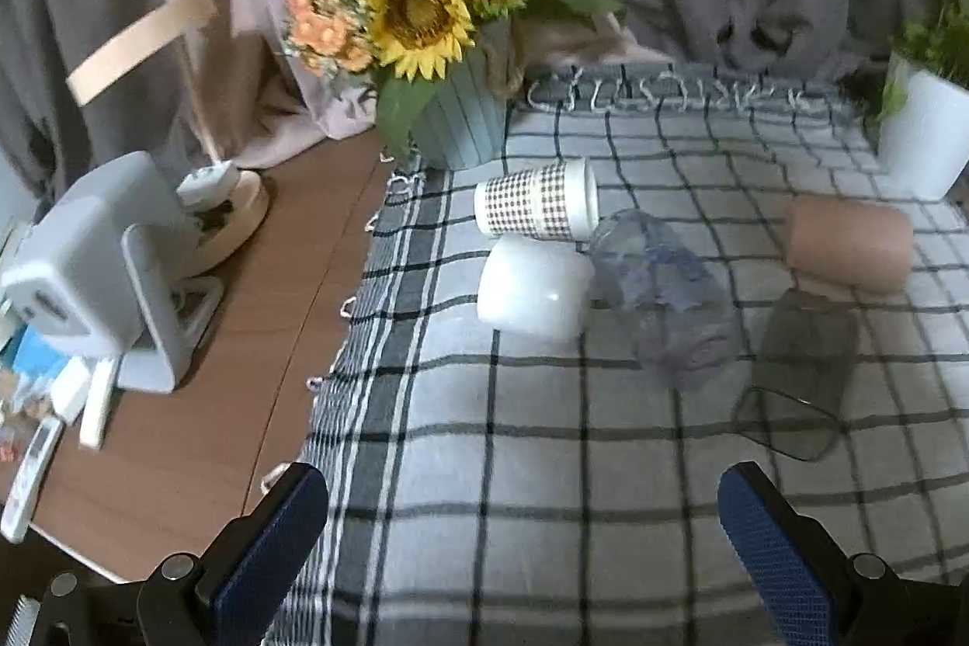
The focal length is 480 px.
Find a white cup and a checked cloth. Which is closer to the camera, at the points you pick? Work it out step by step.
White cup: pixel (534, 285), depth ≈ 30.0 cm
Checked cloth: pixel (521, 534), depth ≈ 25.8 cm
Depths: 25.8 < 30.0
Closer: checked cloth
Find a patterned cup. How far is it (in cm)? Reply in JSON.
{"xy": [551, 201], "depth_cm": 36.1}
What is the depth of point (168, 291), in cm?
32.7
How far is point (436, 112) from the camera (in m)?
0.43
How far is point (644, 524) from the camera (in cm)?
25.2
